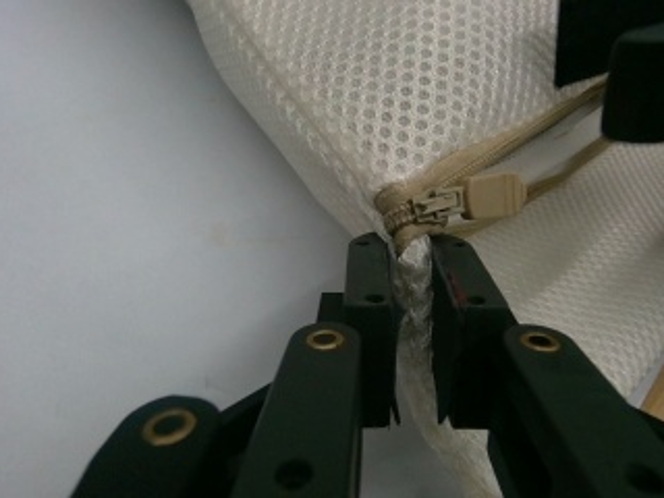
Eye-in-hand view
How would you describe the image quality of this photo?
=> The photo is a little soft and grainy, but the main details are still clear.
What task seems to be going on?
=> Working a zipper on a mesh fabric item
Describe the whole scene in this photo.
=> Two black gripper fingers pinch the edge of a white mesh fabric item just below the end of a tan zipper. The item lies on a plain pale surface, and the zipper is partly open. Another dark object, possibly part of a second gripper, is at the upper right.
What's the depth to the tan zipper slider at (443, 200), in inches? Digits only.
=> 3.8
